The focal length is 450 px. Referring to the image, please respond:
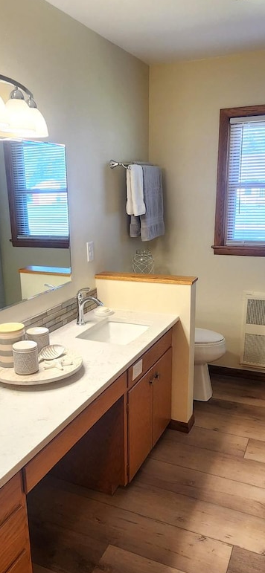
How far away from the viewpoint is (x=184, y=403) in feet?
9.01

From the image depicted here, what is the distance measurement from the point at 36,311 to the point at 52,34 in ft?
4.37

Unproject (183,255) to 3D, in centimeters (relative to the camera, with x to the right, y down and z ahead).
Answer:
(41, -24, 371)

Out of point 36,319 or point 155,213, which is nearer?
point 36,319

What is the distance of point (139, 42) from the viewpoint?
2.92 m

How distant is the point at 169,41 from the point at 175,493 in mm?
2642

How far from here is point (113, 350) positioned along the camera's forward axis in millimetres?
2036

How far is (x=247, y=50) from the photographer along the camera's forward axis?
10.6ft

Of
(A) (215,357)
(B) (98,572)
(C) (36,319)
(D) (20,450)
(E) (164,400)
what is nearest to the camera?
(D) (20,450)

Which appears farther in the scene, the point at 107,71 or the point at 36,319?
the point at 107,71

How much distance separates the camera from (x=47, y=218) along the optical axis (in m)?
2.26

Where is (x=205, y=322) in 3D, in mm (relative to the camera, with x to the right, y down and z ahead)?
(588, 311, 3719)

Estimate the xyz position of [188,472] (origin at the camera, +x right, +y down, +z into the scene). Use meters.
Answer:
(0.30, 1.01, 2.38)

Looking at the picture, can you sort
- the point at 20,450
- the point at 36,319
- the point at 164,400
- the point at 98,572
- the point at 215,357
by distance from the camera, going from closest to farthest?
the point at 20,450 → the point at 98,572 → the point at 36,319 → the point at 164,400 → the point at 215,357

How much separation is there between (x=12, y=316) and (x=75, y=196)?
832mm

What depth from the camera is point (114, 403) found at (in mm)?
2002

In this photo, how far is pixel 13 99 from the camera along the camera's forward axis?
5.87 feet

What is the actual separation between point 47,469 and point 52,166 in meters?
1.50

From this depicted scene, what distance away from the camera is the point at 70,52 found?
239 centimetres

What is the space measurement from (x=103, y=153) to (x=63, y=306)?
1016mm

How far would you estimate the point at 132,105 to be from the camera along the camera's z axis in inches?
127

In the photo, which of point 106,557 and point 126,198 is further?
point 126,198

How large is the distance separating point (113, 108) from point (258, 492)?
2392 mm
